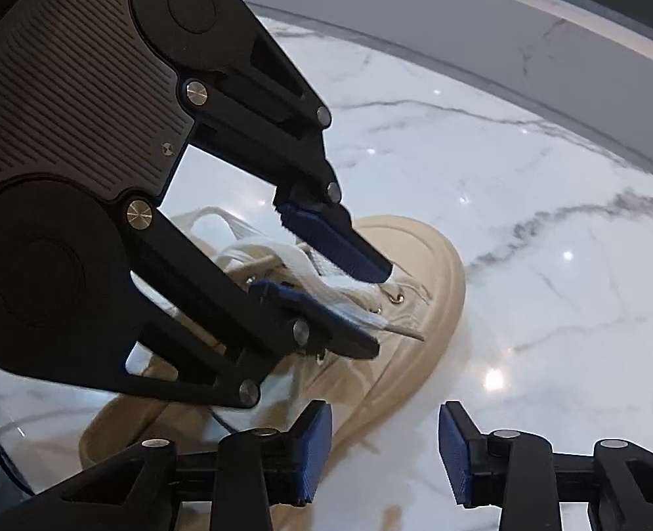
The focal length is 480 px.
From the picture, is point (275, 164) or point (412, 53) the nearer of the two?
point (275, 164)

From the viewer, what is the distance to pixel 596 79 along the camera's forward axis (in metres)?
1.263

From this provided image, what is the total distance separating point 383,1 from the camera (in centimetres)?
160.0

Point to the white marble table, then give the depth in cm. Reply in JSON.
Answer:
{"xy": [621, 312], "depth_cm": 32.4}

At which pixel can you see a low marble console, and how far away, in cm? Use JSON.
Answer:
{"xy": [523, 10], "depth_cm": 129.8}

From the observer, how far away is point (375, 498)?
233 mm

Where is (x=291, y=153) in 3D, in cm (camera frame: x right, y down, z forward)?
(-1.1, -3.5, 15.2)

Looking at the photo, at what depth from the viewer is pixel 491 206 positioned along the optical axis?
0.398 m

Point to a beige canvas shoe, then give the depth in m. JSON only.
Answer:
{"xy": [424, 312], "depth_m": 0.249}

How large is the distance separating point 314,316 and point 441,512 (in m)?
0.143

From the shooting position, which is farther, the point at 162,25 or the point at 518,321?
the point at 518,321

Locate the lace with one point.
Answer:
(352, 312)

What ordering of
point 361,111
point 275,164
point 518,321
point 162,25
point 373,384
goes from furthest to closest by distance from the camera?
point 361,111, point 518,321, point 373,384, point 275,164, point 162,25

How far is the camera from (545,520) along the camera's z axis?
0.193ft

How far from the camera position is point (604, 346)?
302 millimetres

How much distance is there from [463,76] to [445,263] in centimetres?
150.7

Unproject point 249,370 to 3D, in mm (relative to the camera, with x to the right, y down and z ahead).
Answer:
(-22, 30, 138)

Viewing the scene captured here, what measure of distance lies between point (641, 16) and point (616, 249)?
1494 mm

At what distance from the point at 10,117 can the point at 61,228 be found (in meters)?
0.027

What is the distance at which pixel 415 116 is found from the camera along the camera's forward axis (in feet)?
1.615

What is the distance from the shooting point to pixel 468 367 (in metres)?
0.290
